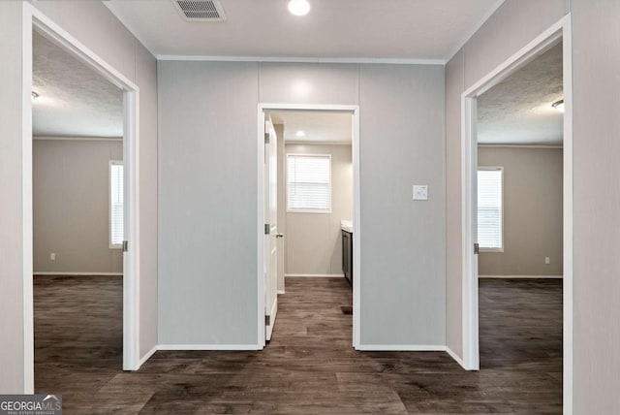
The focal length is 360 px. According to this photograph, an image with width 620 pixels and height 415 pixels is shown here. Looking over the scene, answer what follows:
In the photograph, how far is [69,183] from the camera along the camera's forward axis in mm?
6945

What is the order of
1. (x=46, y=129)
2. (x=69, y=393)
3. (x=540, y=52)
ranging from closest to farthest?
1. (x=540, y=52)
2. (x=69, y=393)
3. (x=46, y=129)

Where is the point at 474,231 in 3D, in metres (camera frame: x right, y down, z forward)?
(1.28, 0.18, 2.81)

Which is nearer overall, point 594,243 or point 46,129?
point 594,243

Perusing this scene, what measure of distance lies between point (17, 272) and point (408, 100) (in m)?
2.96

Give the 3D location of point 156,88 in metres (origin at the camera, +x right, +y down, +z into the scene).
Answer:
(-1.33, -1.03, 3.13)

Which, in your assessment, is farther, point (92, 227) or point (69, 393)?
point (92, 227)

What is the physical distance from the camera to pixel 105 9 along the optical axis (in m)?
2.33

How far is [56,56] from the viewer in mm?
3346

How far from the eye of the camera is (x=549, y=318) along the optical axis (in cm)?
422

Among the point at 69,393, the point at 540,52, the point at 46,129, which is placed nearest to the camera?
the point at 540,52

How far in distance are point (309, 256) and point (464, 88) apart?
14.8ft

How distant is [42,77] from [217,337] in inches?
131

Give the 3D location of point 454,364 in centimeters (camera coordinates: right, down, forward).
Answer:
(116, 126, 290)

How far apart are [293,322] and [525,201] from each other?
17.7 feet

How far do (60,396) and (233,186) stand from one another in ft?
6.21

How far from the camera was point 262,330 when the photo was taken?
315 cm

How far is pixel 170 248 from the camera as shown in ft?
10.3

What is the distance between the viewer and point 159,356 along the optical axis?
9.80 feet

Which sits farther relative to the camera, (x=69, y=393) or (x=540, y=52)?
(x=69, y=393)

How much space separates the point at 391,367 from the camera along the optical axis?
2.83 meters

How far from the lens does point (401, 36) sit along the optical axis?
2.78 m

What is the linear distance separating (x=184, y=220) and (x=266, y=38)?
165 centimetres
